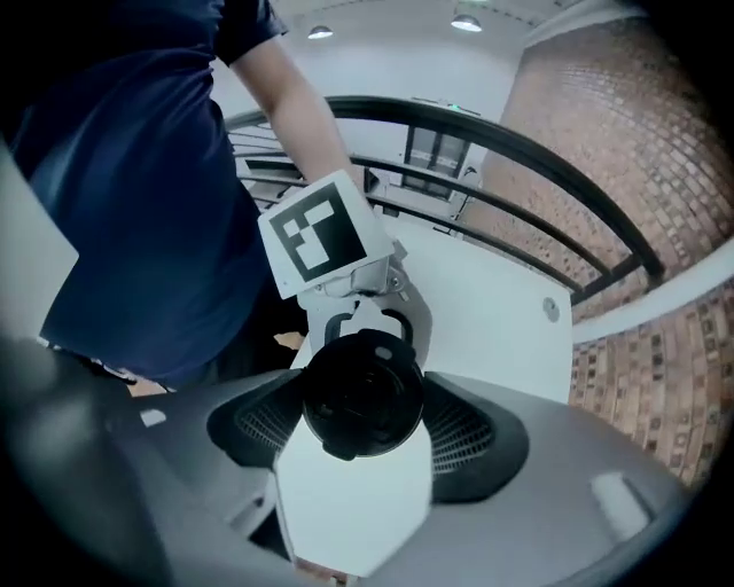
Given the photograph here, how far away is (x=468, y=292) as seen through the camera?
0.327 meters

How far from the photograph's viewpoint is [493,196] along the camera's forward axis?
0.468 metres

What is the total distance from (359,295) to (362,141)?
4.911 metres

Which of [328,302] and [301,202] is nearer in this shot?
[301,202]

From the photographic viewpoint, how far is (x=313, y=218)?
0.104 m

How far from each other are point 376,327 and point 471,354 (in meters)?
0.185

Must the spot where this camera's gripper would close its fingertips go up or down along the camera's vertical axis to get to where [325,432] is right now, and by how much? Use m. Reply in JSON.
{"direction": "down", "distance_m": 0.033}

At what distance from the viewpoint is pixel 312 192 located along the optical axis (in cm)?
9.7

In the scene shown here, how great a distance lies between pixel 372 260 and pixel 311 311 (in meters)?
0.084

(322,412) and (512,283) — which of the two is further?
(512,283)

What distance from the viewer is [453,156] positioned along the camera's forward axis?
3.216 m

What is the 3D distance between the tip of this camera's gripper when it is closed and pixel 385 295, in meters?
0.067

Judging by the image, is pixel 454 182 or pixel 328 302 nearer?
pixel 328 302

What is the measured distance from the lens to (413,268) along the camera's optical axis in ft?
1.169

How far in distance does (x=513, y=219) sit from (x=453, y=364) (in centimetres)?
218.0

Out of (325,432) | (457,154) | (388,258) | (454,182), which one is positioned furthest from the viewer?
(457,154)

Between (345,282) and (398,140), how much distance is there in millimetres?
4690

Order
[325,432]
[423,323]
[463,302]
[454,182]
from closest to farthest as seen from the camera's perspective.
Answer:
[325,432], [423,323], [463,302], [454,182]

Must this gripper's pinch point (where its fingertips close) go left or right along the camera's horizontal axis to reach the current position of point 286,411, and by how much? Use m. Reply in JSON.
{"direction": "left", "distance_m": 0.033}

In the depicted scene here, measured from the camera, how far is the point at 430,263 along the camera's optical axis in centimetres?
35.9

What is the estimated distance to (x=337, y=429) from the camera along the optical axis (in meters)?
0.085

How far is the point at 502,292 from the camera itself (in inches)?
12.67

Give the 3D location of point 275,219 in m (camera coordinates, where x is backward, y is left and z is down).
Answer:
(-0.106, 0.062, -0.048)

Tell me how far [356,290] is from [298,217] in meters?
0.069

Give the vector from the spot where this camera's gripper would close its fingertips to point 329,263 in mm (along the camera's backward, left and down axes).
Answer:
(-11, 18, -71)

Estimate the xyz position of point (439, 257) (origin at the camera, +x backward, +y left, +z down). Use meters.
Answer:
(-0.365, -0.165, -0.071)

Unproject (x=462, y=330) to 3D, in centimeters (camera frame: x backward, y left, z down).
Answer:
(-29.6, -18.3, 7.9)
